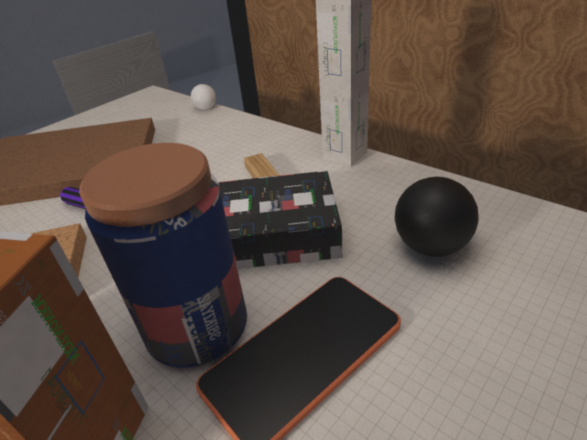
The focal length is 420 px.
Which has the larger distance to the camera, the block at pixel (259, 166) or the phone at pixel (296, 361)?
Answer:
The block is the more distant one.
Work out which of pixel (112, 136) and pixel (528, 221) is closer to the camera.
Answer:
Looks like pixel (528, 221).
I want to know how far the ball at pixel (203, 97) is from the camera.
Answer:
70 centimeters.
